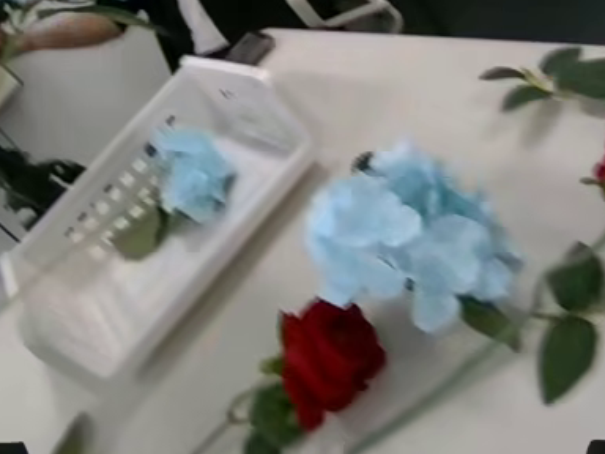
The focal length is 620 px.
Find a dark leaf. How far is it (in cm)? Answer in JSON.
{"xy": [567, 349], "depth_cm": 38.7}
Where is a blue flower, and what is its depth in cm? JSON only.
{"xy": [194, 177], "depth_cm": 72.4}
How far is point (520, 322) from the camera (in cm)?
42.2
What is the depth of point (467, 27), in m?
2.119
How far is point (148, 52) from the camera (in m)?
2.378
